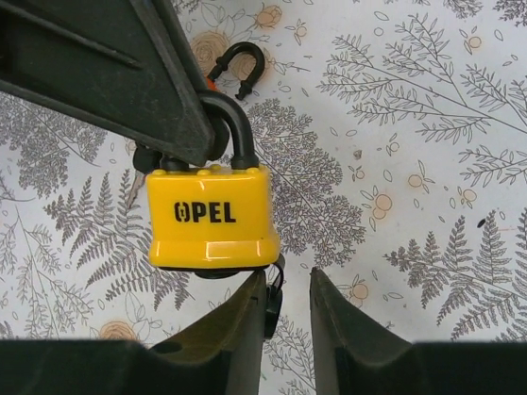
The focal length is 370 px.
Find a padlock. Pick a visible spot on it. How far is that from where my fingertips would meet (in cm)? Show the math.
Where the fingertips would meet: at (287, 278), depth ≈ 14.9 cm
Padlock: at (212, 219), depth ≈ 13.0 cm
Ahead = object depth - fingertip depth = 13.0 - 14.9 = -1.9 cm
Right of the fingertips ≈ -2.6 cm
Down from the fingertips ≈ -2.3 cm
Straight-line distance = √(ahead² + right² + down²) = √((-1.9)² + (-2.6)² + (-2.3)²) = 4.0 cm
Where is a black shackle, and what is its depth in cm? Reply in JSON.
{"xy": [241, 47], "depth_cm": 27.1}
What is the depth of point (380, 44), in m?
0.251
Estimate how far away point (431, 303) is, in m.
0.229
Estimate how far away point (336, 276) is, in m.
0.246
